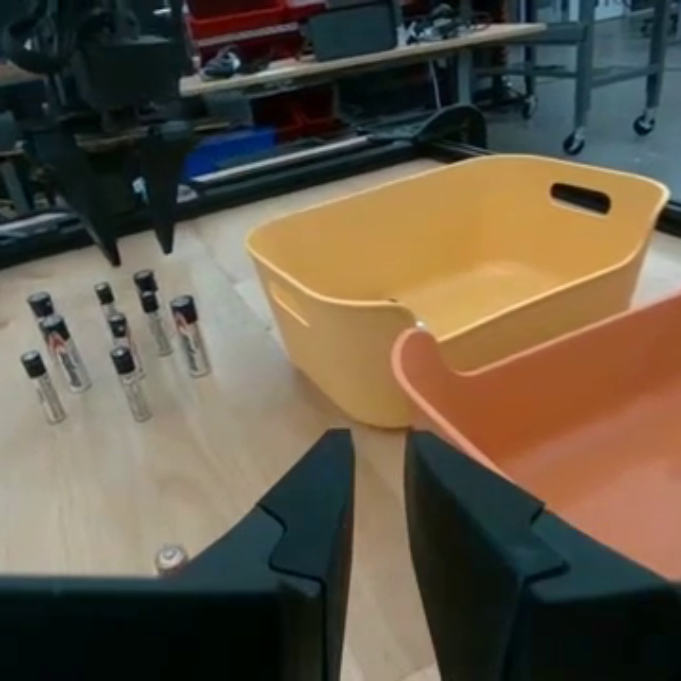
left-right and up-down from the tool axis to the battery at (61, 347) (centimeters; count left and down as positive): 16.6, 7.4
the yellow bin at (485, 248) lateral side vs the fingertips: right
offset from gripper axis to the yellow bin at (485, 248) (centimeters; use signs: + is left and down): -10.1, 3.2
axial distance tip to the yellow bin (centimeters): 32.3
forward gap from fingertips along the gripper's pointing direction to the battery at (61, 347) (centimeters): 24.2
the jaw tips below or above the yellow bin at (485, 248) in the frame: below
